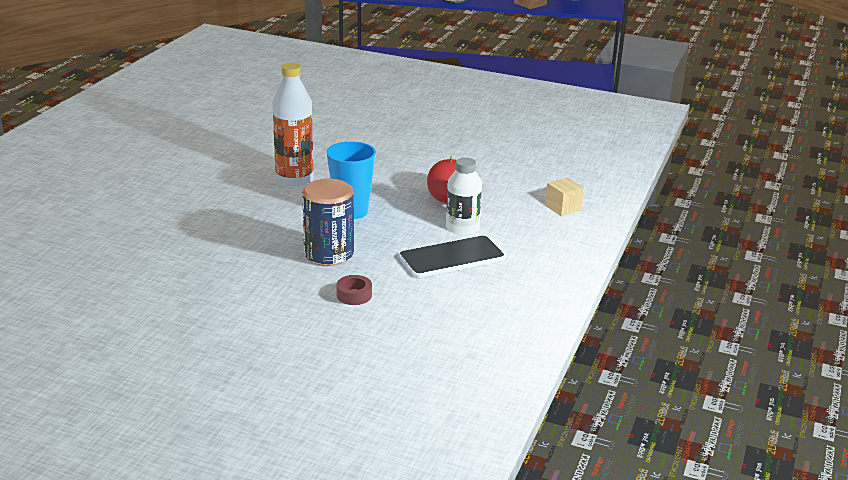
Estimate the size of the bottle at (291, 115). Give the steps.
Actual size ~ 20.5 cm
Edges: (290, 63), (294, 185)
Size in pixels = sqrt((294 - 290)**2 + (185 - 63)**2) = 122 px
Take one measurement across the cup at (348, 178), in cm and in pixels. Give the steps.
Actual size ~ 6.3 cm
Edges: (330, 176), (371, 182)
Size in pixels = sqrt((371 - 330)**2 + (182 - 176)**2) = 41 px
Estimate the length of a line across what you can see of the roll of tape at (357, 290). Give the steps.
Actual size ~ 4.7 cm
Edges: (337, 290), (371, 290)
Size in pixels = 371 - 337 = 34 px
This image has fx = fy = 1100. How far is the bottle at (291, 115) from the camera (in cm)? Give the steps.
Depth = focal length * actual size / size in pixels = 1100 * 20.5 / 122 = 184.8 cm
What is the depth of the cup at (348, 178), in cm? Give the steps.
Depth = focal length * actual size / size in pixels = 1100 * 6.3 / 41 = 169.0 cm
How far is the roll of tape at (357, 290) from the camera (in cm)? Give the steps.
Depth = focal length * actual size / size in pixels = 1100 * 4.7 / 34 = 152.1 cm
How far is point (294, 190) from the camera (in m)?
1.818
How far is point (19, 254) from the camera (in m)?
1.615
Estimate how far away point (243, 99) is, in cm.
214.6
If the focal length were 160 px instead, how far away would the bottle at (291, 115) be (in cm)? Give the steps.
Depth = focal length * actual size / size in pixels = 160 * 20.5 / 122 = 26.9 cm
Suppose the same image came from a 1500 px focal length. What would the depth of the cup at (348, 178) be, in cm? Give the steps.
Depth = focal length * actual size / size in pixels = 1500 * 6.3 / 41 = 230.5 cm
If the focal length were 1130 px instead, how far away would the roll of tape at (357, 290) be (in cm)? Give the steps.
Depth = focal length * actual size / size in pixels = 1130 * 4.7 / 34 = 156.2 cm
